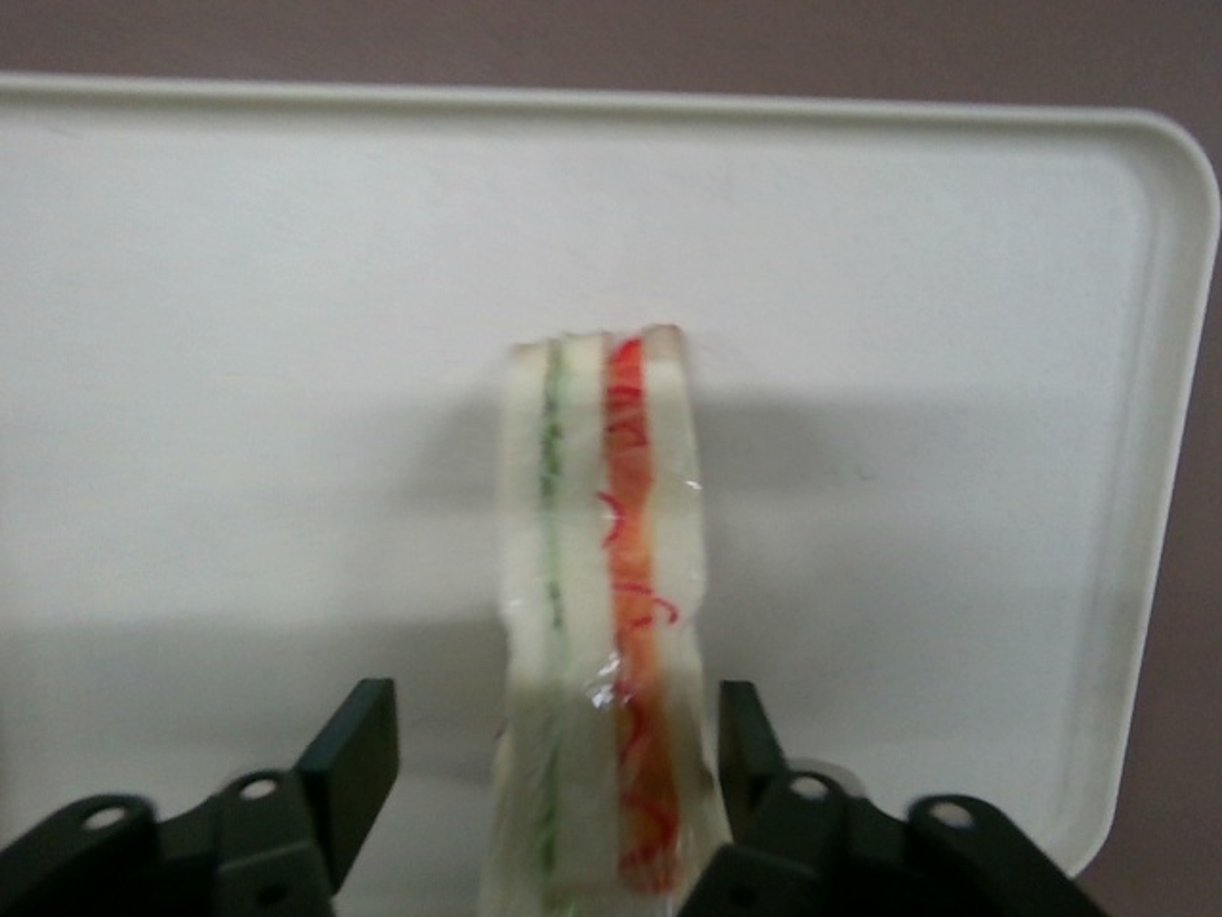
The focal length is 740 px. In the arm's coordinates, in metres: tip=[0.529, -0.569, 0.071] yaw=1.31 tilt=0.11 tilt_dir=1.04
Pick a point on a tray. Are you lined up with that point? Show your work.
Tray: pixel (270, 287)
Where the gripper would land: (561, 705)
Gap right in the image ≈ -0.077 m
Gap up in the image ≈ 0.093 m
Image right, in the arm's axes = (cos(yaw), sin(yaw)) = (cos(1.31), sin(1.31)) = (0.258, 0.966)
Image up, in the arm's axes = (-sin(yaw), cos(yaw)) = (-0.966, 0.258)
Move = gap right · image right + gap up · image up = -0.077 · (0.258, 0.966) + 0.093 · (-0.966, 0.258) = (-0.110, -0.050) m
Goal = tip + move = (0.529, -0.569) + (-0.110, -0.050) = (0.419, -0.619) m
Distance to move = √((-0.110)² + (-0.050)²) = 0.121 m
Lined up (within 0.02 m)? 0.121 ≥ 0.02, so no
